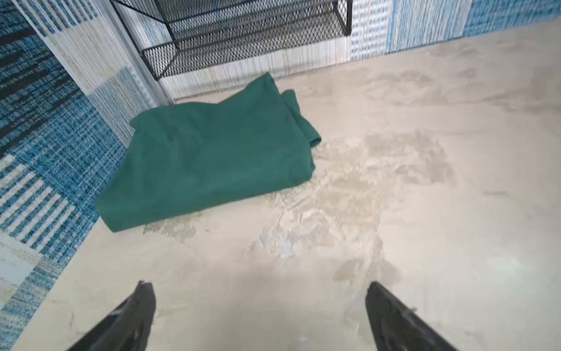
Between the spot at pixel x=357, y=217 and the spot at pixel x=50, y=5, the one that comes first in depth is the spot at pixel x=357, y=217.
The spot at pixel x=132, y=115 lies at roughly 43 cm from the camera.
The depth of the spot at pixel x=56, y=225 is 28 cm.
